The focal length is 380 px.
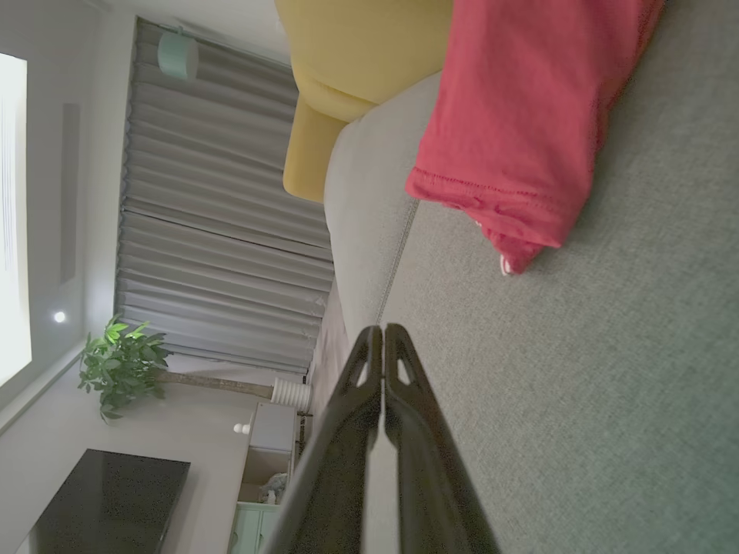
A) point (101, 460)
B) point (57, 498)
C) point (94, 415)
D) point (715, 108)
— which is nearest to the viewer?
point (715, 108)

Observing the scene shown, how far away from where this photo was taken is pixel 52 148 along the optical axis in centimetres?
296.2

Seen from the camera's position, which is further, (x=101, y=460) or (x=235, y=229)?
(x=235, y=229)

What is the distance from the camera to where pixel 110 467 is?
8.197 feet

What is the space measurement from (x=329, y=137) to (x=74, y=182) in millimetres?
2311

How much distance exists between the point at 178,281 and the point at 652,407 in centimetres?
426.4

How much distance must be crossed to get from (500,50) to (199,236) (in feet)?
13.078

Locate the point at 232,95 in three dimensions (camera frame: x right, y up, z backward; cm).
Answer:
(-119.5, 158.4, -346.3)

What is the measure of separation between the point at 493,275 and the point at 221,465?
3260mm

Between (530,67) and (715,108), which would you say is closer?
(715,108)

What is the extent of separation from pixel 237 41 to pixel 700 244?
355.3 cm

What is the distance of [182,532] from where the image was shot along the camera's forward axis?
2289 mm

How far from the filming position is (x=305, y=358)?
4.283 meters

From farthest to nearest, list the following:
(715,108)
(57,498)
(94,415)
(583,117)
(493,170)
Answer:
1. (94,415)
2. (57,498)
3. (493,170)
4. (583,117)
5. (715,108)

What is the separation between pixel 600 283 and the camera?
15.1 centimetres

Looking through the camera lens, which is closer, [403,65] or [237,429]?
[403,65]

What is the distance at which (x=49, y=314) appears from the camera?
327.0 cm

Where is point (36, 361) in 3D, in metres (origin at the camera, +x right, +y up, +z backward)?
(-2.827, -0.712, -3.158)

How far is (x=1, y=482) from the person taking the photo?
2.258m

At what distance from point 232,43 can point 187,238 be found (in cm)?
174.6

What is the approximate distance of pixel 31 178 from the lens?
2.781 m

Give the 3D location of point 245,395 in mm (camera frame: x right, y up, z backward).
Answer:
(-1233, -1181, -3708)

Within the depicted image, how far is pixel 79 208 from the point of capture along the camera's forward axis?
345.3 centimetres
